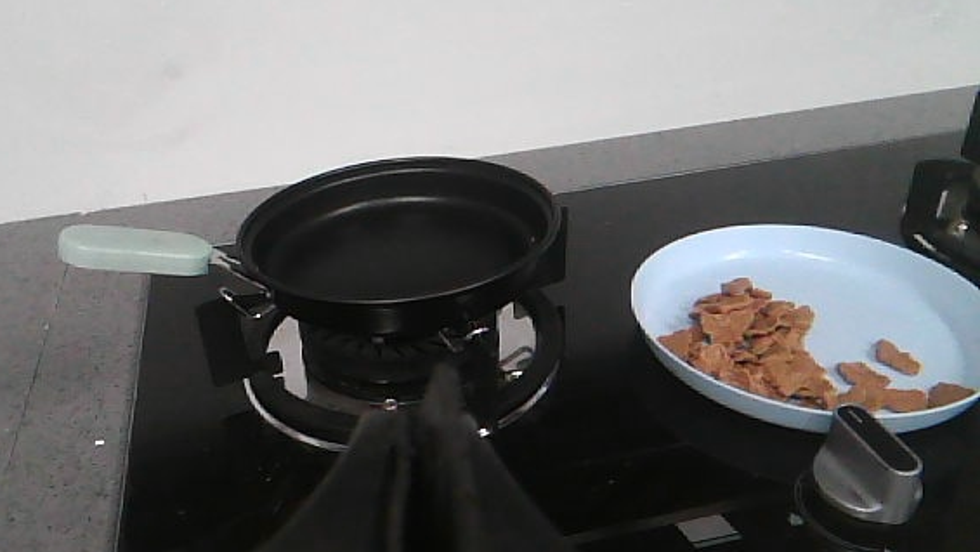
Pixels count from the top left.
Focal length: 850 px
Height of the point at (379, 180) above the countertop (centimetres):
8.1
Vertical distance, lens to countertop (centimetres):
28.6
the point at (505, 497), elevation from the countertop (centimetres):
21.8
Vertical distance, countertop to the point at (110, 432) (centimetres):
0.0
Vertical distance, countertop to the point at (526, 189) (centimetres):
8.9
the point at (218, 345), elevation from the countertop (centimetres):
4.3
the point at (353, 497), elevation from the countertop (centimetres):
21.8
